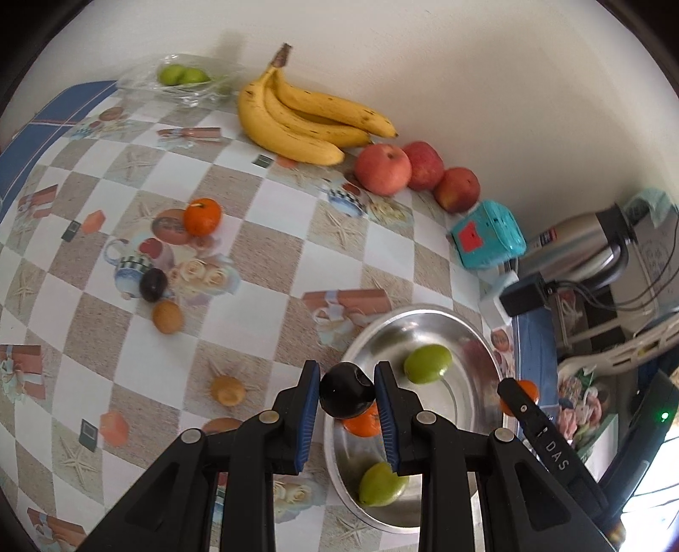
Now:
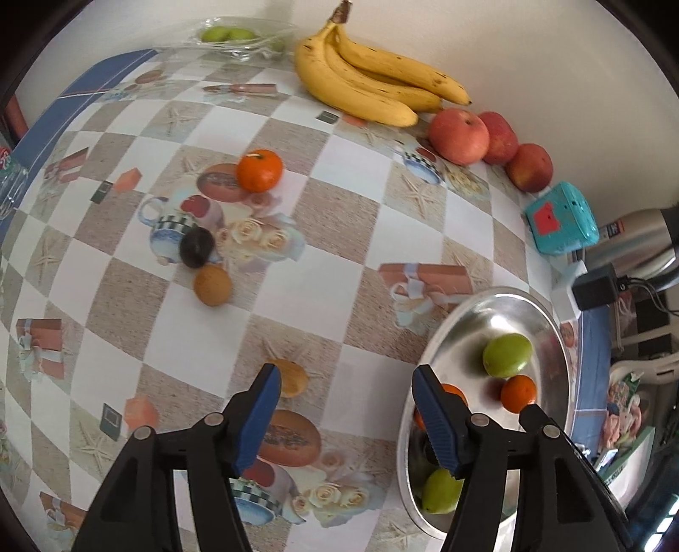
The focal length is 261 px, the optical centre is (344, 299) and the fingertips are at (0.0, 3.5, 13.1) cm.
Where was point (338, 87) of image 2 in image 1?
[274, 132]
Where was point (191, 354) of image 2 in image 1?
[152, 374]
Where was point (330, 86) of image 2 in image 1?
[266, 131]
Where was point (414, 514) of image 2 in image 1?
[355, 509]
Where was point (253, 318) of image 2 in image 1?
[200, 342]
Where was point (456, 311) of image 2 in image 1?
[369, 329]
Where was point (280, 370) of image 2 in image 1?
[221, 382]
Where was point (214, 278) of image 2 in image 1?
[168, 311]
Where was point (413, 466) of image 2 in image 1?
[347, 463]
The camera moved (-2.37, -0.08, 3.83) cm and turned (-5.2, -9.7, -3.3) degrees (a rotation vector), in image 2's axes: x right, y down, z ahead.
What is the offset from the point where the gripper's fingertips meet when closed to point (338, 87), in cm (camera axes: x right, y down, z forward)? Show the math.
Match in image 1: (274, 132)
Lens distortion: too large to triangulate
Estimated depth ≈ 20.7 cm
Right of the camera ≈ -0.5 cm
Down from the camera ≈ -22.2 cm
From the fingertips = (right, down, depth) - fingertips = (-0.5, -22.2, 20.7) - (0.0, 3.5, 13.1) = (-0.5, -25.7, 7.6) cm
If I closed now, would that point be between the fingertips? no
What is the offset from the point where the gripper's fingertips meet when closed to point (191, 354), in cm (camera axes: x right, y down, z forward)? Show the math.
Match in image 1: (152, 374)
Lens distortion: too large to triangulate
Estimated depth ≈ 14.8 cm
Right of the camera ≈ -10.1 cm
Down from the camera ≈ 3.6 cm
From the fingertips = (right, down, depth) - fingertips = (-10.1, 3.6, 14.8) - (0.0, 3.5, 13.1) = (-10.1, 0.1, 1.7) cm
If I closed now, would that point be between the fingertips? no
